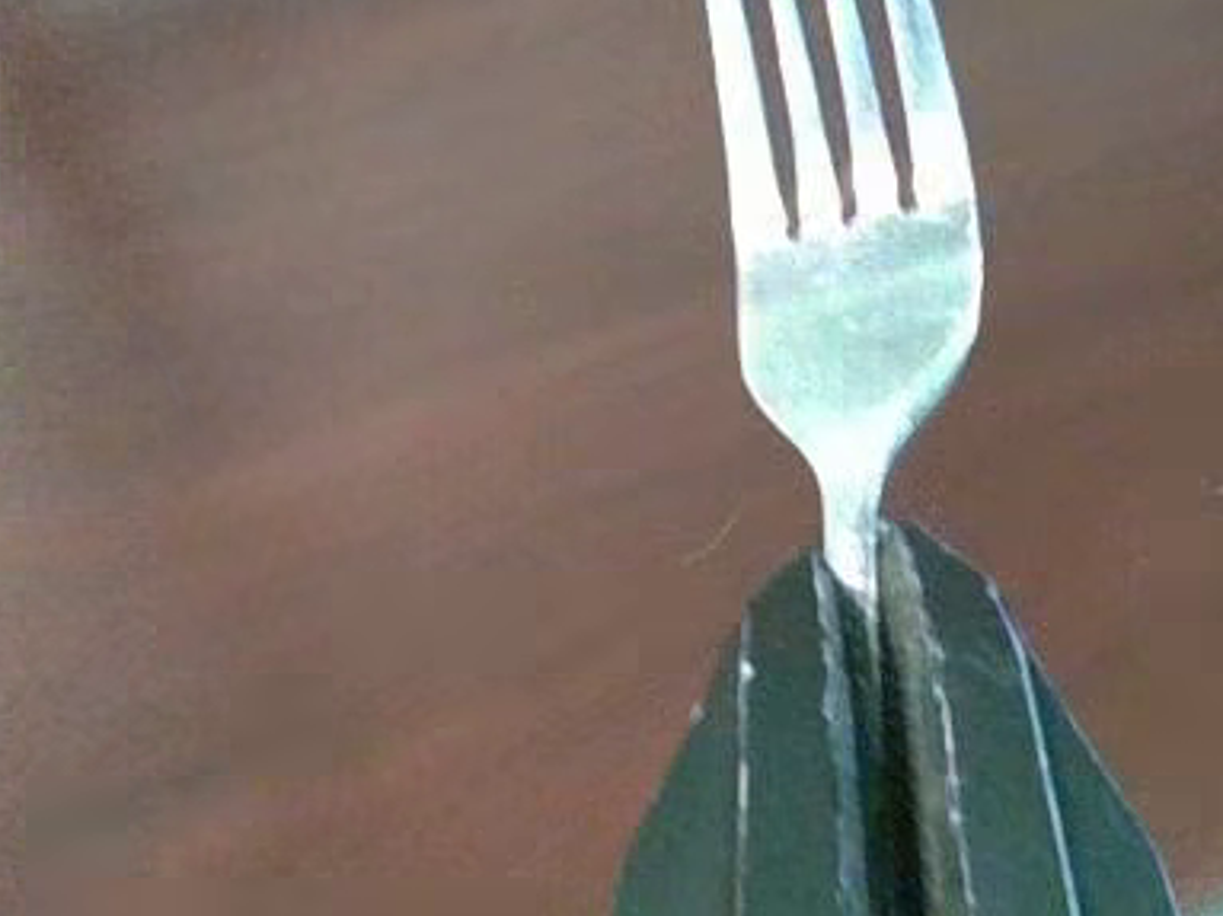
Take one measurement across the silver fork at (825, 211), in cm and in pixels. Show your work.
Physical span ≈ 2.5 cm
Endpoints: (733, 221), (971, 197)
Apparent span = sqrt((971 - 733)^2 + (221 - 197)^2) = 239 px
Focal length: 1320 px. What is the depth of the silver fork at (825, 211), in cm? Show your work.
Depth = focal length * physical span / apparent span = 1320 * 2.5 / 239 = 13.8 cm
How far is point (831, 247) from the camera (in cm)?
13.4
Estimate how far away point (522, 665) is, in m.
0.28
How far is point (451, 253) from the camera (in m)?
0.38
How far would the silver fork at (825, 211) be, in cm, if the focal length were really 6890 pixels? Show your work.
Depth = focal length * physical span / apparent span = 6890 * 2.5 / 239 = 72.1 cm
